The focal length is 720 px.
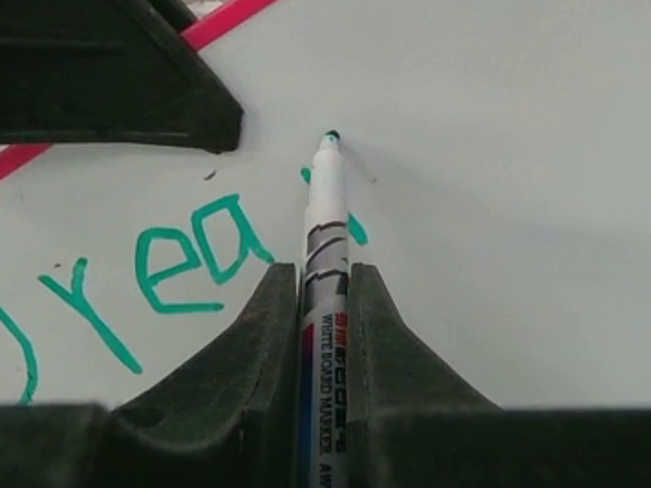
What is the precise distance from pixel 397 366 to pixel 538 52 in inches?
4.61

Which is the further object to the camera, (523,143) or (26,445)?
(523,143)

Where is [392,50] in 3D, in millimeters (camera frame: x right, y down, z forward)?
(17, -50, 180)

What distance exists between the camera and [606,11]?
175 millimetres

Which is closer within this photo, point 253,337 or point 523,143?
point 253,337

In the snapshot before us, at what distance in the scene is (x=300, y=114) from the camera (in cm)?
18.9

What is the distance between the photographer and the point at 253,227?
0.678 feet

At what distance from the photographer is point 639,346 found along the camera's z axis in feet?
0.73

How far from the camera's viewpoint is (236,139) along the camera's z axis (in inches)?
7.39

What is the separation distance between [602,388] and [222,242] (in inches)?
5.05

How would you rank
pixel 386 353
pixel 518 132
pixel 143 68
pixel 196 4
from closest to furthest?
pixel 386 353 → pixel 143 68 → pixel 518 132 → pixel 196 4

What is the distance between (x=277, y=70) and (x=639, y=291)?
0.13m

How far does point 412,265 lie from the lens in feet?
0.69

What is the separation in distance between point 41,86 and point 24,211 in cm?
5.0

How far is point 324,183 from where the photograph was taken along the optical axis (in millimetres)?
162

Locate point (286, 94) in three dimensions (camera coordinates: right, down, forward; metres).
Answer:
(-0.010, -0.039, 0.186)

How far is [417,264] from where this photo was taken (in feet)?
0.69

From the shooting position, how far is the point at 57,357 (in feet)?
0.74

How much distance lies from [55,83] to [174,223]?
0.05 m

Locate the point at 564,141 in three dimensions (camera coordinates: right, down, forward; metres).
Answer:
(0.065, -0.028, 0.192)

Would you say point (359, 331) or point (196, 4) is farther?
point (196, 4)

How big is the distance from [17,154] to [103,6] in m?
0.06

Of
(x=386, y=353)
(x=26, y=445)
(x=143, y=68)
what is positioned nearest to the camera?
(x=26, y=445)
